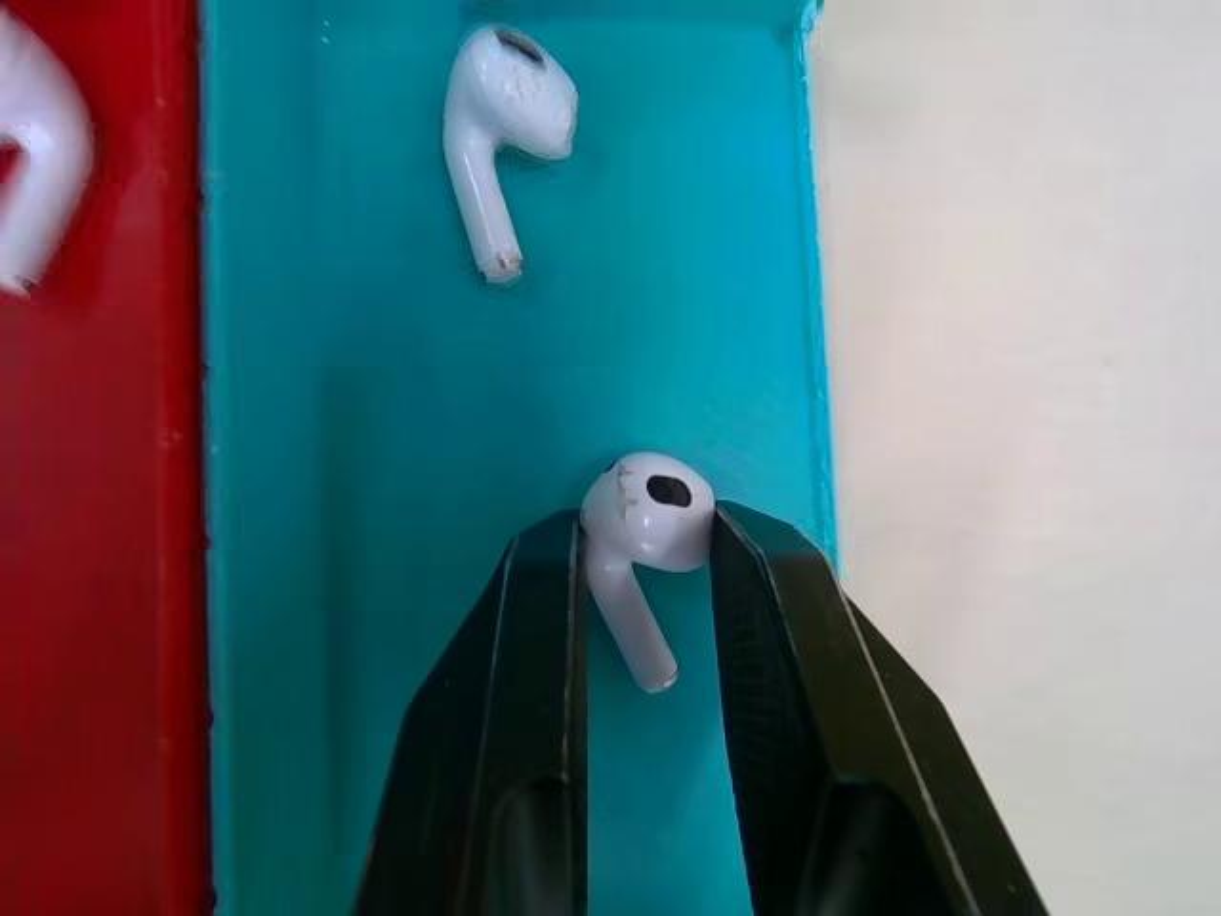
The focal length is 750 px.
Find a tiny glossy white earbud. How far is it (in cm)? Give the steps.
Position in the image: (645, 514)
Edge pixels: (628, 667), (655, 455)
Size in pixels = √((655 − 628)² + (667 − 455)²) = 214 px
Physical size ≈ 2.7 cm
Depth = focal length × physical size ÷ size in pixels = 750 × 2.7 ÷ 214 = 9.5 cm
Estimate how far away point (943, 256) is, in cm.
11.9
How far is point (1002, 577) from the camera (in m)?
0.119
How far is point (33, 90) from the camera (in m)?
0.093
